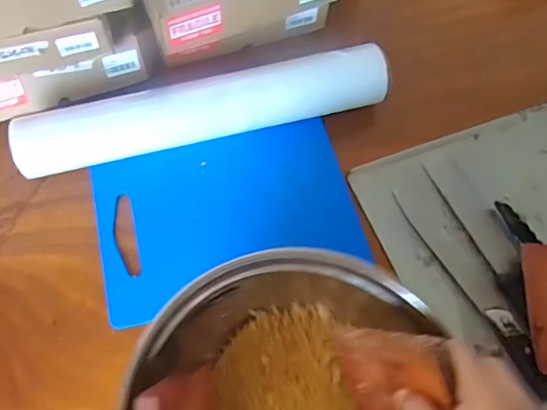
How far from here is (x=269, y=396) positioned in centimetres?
50.4

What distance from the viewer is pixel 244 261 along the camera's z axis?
17.84 inches

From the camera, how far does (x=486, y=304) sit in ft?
1.968

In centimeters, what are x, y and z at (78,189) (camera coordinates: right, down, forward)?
(-27.3, -2.1, 62.9)

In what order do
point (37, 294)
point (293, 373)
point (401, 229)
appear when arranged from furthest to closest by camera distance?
point (401, 229), point (37, 294), point (293, 373)

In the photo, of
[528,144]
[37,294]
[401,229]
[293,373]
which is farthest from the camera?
[528,144]

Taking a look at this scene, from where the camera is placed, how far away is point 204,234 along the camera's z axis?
25.22 inches

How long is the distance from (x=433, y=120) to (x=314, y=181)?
0.254m

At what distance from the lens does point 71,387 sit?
1.758ft

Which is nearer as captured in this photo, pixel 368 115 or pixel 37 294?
pixel 37 294

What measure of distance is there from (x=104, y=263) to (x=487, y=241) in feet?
1.612

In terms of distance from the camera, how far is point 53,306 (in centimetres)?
56.7

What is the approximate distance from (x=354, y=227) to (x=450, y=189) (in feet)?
0.471

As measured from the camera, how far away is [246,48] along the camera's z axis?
0.732 metres

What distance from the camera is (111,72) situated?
0.669m

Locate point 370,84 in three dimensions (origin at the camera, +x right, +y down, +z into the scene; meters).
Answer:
(0.129, -0.163, 0.650)

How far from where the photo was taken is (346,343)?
18.36 inches

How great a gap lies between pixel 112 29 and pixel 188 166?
0.745ft

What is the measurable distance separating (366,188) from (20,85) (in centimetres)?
50.6

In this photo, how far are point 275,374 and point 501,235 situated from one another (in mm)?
340

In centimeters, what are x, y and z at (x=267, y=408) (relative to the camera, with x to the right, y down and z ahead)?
(-0.7, 21.4, 49.9)

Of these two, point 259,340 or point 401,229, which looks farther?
point 401,229

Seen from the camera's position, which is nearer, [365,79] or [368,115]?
[365,79]
